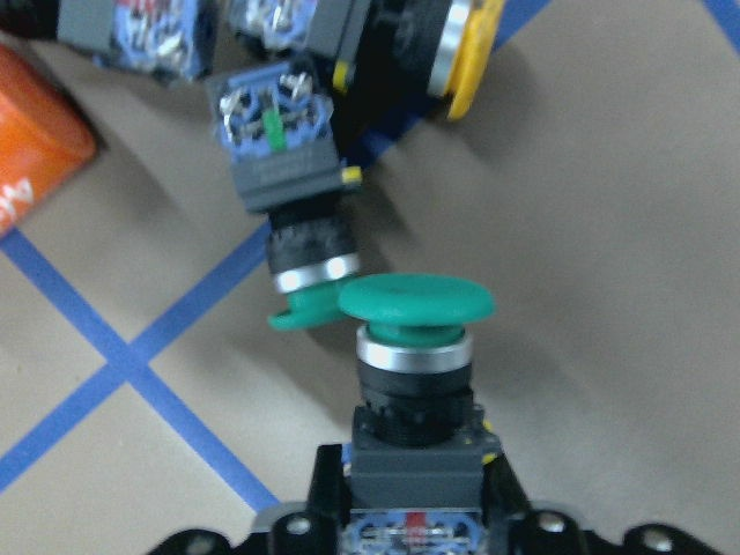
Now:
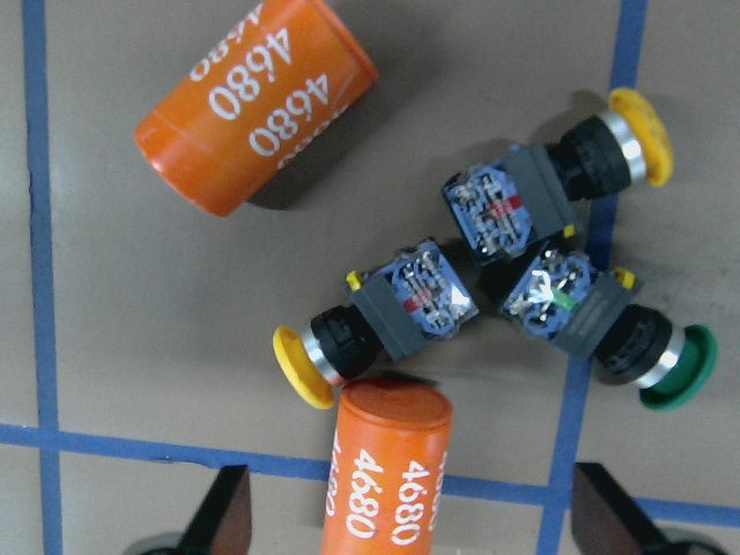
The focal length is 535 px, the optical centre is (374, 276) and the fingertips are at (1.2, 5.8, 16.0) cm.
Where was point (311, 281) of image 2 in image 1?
out of view
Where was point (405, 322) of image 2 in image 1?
[103, 7]
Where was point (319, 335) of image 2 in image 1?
out of view
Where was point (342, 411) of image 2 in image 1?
out of view
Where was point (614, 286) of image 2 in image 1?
[332, 159]
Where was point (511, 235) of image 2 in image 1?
[281, 20]
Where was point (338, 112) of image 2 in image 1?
out of view
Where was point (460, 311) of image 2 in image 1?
[168, 48]
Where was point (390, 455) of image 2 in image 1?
out of view
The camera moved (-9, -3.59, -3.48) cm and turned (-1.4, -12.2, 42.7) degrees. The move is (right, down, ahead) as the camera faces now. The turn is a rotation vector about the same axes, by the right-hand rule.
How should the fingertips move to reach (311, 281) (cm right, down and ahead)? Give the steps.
Match in image 1: out of view, so can't triangulate
Estimated depth ~ 23.1 cm
Right of the camera = (x - centre x) * depth / focal length = (311 - 374) * 23.1 / 535 = -2.7 cm
Down from the camera = (y - centre y) * depth / focal length = (281 - 276) * 23.1 / 535 = 0.2 cm
Offset = (right, down, depth) - fingertips = (-2.7, 0.2, 23.1) - (1.2, 5.8, 16.0) = (-3.9, -5.6, 7.1) cm
Would closing now pinch that exact spot? no
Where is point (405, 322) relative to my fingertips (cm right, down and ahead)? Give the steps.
Match in image 1: (103, 7)
Lens distortion: small
Corrected for the turn = (103, 7) rotated by (1.4, 12.2, -42.7) degrees = (124, 214)
Parallax in x = 124 - 405 = -281 px
Pixels from centre = 124 - 374 = -250 px
Depth = (focal length * move right - pixels from centre * move ahead) / parallax = (535 * (-9) - (-250) * (-3.48)) / (-281) = (-4815 - 870) / (-281) = -5685 / (-281) = 20.2 cm
Right of the camera = (x - centre x) * depth / focal length = (405 - 374) * 20.2 / 535 = 1.2 cm
Down from the camera = (y - centre y) * depth / focal length = (322 - 276) * 20.2 / 535 = 1.7 cm
Offset = (right, down, depth) - fingertips = (1.2, 1.7, 20.2) - (1.2, 5.8, 16.0) = (0.0, -4.1, 4.2) cm
Would closing now pinch that exact spot? no
